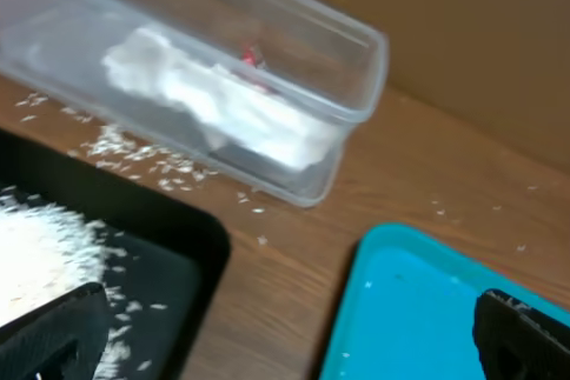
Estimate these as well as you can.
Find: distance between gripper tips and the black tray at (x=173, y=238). approx. 6.9 in
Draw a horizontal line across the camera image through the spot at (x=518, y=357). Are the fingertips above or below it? above
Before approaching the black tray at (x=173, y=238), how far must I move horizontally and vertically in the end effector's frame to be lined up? 3.1 in left, then 3.1 in down
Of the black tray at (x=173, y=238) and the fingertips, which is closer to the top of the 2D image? the black tray at (x=173, y=238)
